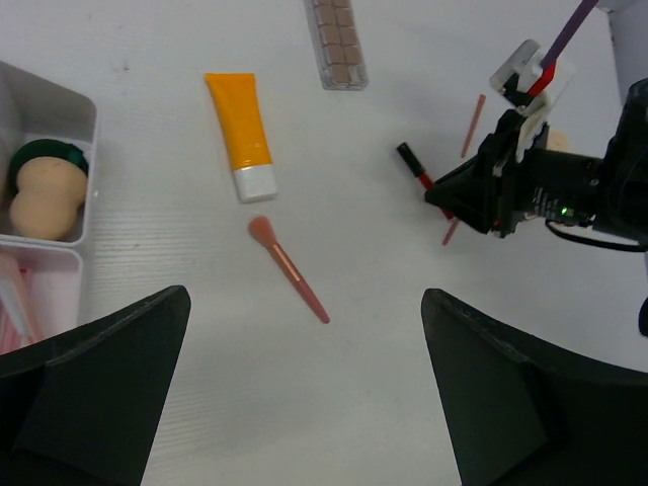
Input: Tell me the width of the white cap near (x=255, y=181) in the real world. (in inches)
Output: Something like 1.3in.
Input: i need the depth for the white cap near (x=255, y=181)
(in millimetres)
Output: Roughly 337mm.
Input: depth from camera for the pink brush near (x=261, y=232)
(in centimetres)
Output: Roughly 34.5cm.
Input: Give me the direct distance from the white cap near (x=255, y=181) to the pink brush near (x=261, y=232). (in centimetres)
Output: Just about 4.4cm.
